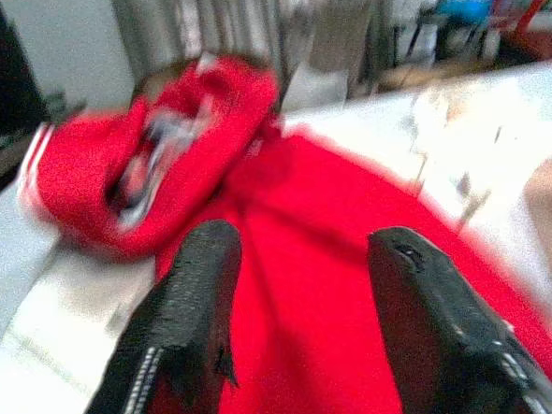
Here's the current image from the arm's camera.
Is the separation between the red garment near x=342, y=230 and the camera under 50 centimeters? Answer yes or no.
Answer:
Yes.
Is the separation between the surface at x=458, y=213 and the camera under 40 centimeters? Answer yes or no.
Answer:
Yes.
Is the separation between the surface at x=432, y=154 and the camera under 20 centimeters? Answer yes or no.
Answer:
No.
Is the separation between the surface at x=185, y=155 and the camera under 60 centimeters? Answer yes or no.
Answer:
Yes.
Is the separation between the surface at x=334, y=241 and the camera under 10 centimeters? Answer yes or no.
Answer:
No.
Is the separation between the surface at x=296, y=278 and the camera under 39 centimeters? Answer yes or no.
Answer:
Yes.
